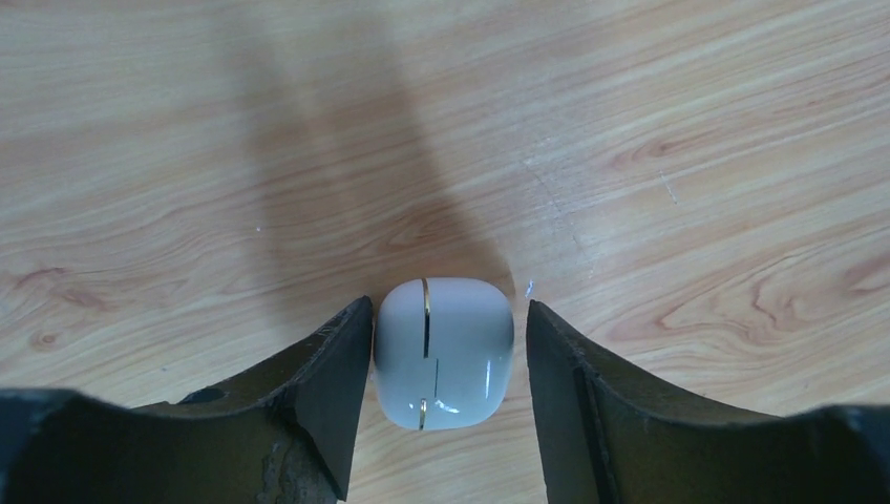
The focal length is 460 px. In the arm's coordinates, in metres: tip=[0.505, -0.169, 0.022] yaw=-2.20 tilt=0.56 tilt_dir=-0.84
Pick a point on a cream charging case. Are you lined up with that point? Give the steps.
Cream charging case: at (443, 338)
Spot straight below the gripper: (448, 309)
Offset right in the picture ≈ -0.004 m
Offset up in the picture ≈ 0.000 m
Picture right, in the arm's axes = (cos(yaw), sin(yaw)) = (cos(-2.20), sin(-2.20)) = (-0.589, -0.808)
Picture up, in the arm's axes = (-sin(yaw), cos(yaw)) = (0.808, -0.589)
Move = offset right * picture right + offset up * picture up = -0.004 * (-0.589, -0.808) + 0.000 * (0.808, -0.589) = (0.002, 0.003) m
New position = tip + move = (0.505, -0.169) + (0.002, 0.003) = (0.507, -0.166) m
Distance to move = sqrt(0.002^2 + 0.003^2) = 0.004 m
Lined up (within 0.02 m)? 0.004 < 0.02, so yes
